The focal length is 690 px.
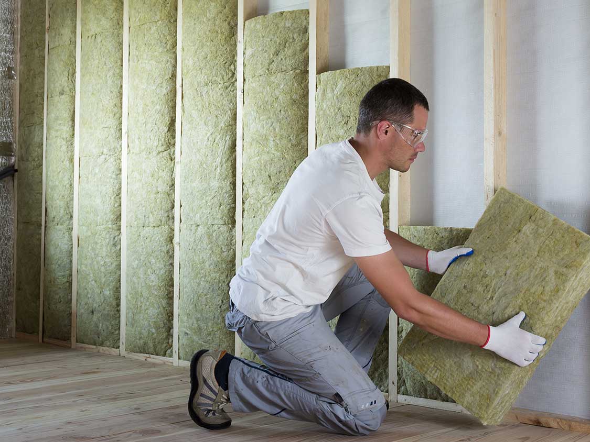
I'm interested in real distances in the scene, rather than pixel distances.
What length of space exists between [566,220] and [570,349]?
482 mm

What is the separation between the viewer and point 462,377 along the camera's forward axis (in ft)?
7.92

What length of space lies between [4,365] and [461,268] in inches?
100

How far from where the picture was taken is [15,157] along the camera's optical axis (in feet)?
15.8

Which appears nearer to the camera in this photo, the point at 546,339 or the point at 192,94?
the point at 546,339

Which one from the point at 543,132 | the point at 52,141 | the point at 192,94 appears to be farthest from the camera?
the point at 52,141

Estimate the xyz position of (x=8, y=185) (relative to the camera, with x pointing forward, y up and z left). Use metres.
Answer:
(4.77, 0.25, 1.98)

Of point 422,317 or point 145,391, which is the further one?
point 145,391

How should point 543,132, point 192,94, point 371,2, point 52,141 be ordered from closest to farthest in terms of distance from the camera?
point 543,132, point 371,2, point 192,94, point 52,141

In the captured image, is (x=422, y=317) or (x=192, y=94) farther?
(x=192, y=94)

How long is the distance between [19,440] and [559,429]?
1.90 m

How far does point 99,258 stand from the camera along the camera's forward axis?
164 inches

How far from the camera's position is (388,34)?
3.12 metres

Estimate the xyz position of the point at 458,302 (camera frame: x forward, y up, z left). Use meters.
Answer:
(2.50, -0.29, -0.59)

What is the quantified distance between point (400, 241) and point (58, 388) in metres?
1.70

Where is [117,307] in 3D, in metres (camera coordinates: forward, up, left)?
(4.07, -0.51, 1.05)

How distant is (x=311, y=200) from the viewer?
2297 mm

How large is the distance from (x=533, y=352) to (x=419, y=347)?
0.42 m

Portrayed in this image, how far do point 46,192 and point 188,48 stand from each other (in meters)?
1.51

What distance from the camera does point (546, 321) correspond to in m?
2.33

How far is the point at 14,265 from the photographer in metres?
4.79

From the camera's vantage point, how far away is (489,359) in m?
2.36

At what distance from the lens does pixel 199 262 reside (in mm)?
3668
